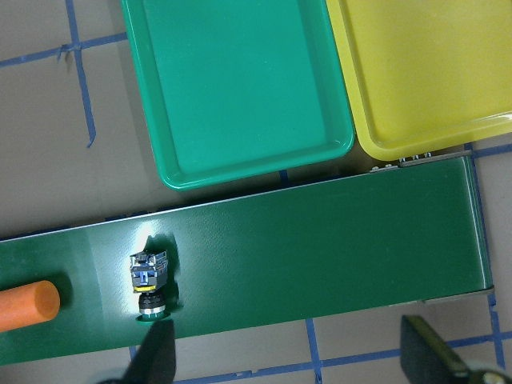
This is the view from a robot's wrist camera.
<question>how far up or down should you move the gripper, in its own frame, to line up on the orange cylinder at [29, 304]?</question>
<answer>Down: 9.4 cm</answer>
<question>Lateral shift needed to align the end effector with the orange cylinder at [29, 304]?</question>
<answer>Left: 26.5 cm</answer>
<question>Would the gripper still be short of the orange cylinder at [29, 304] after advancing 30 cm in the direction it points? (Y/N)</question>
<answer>N</answer>
